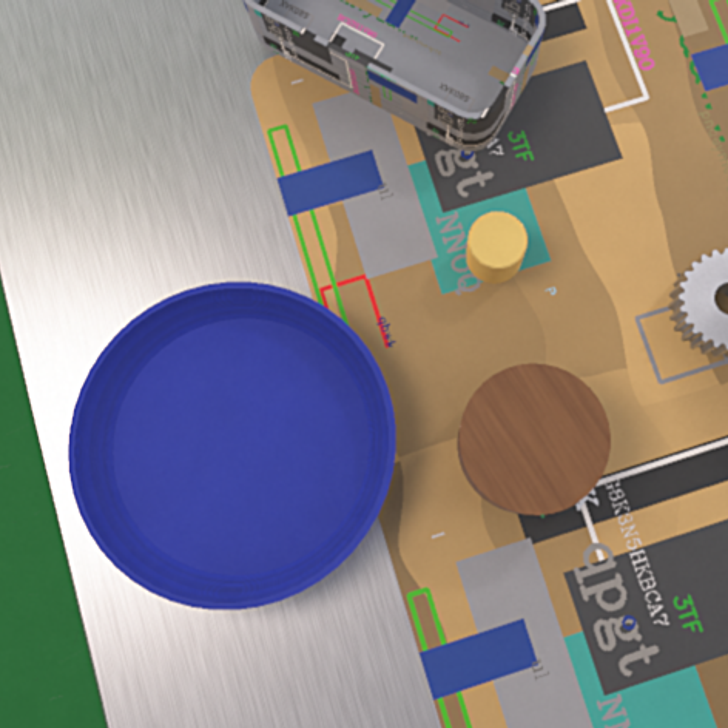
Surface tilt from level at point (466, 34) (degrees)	0
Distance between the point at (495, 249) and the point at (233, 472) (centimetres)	14.2
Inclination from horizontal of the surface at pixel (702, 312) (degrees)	0
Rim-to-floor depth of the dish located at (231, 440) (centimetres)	1.6
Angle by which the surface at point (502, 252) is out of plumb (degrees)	90
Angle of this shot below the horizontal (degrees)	79
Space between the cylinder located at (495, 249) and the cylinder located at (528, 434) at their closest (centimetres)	4.2
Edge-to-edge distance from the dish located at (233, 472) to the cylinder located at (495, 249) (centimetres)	5.7
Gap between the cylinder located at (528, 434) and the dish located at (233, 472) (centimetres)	2.5
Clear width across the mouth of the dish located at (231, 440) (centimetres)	12.5
